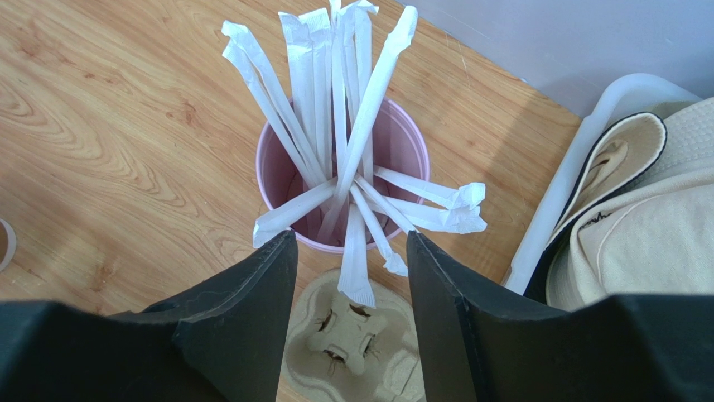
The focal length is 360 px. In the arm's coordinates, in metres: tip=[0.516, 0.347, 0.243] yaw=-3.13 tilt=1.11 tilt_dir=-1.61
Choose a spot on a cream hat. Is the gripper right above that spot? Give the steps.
Cream hat: at (662, 226)
Where the gripper would land: (335, 264)
Gap right in the picture: about 0.186 m
Gap up in the picture: about 0.013 m
Picture right, in the arm's axes = (cos(yaw), sin(yaw)) = (cos(-3.13), sin(-3.13)) = (-1.000, -0.012)
Picture up, in the arm's axes = (-sin(yaw), cos(yaw)) = (0.012, -1.000)
Move = gap right * picture right + gap up * picture up = 0.186 * (-1.000, -0.012) + 0.013 * (0.012, -1.000) = (-0.186, -0.015) m
Target = tip + move = (0.516, 0.347) + (-0.186, -0.015) = (0.330, 0.332) m
Distance to move = sqrt((-0.186)^2 + (-0.015)^2) = 0.187 m
Lined up (within 0.02 m)? 0.187 >= 0.02, so no
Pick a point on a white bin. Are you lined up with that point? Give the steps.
White bin: at (557, 188)
Where the gripper would land: (335, 264)
Gap right in the picture: about 0.168 m
Gap up in the picture: about 0.051 m
Picture right, in the arm's axes = (cos(yaw), sin(yaw)) = (cos(-3.13), sin(-3.13)) = (-1.000, -0.012)
Picture up, in the arm's axes = (-sin(yaw), cos(yaw)) = (0.012, -1.000)
Move = gap right * picture right + gap up * picture up = 0.168 * (-1.000, -0.012) + 0.051 * (0.012, -1.000) = (-0.167, -0.053) m
Target = tip + move = (0.516, 0.347) + (-0.167, -0.053) = (0.349, 0.294) m
Distance to move = sqrt((-0.167)^2 + (-0.053)^2) = 0.175 m
Lined up (within 0.02 m)? 0.175 >= 0.02, so no
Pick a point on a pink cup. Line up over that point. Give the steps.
Pink cup: at (276, 180)
Where the gripper would land: (335, 264)
Gap right in the picture: about -0.044 m
Gap up in the picture: about 0.053 m
Picture right, in the arm's axes = (cos(yaw), sin(yaw)) = (cos(-3.13), sin(-3.13)) = (-1.000, -0.012)
Picture up, in the arm's axes = (-sin(yaw), cos(yaw)) = (0.012, -1.000)
Move = gap right * picture right + gap up * picture up = -0.044 * (-1.000, -0.012) + 0.053 * (0.012, -1.000) = (0.045, -0.052) m
Target = tip + move = (0.516, 0.347) + (0.045, -0.052) = (0.561, 0.295) m
Distance to move = sqrt(0.045^2 + (-0.052)^2) = 0.069 m
Lined up to begin with (within 0.02 m)? 0.069 >= 0.02, so no
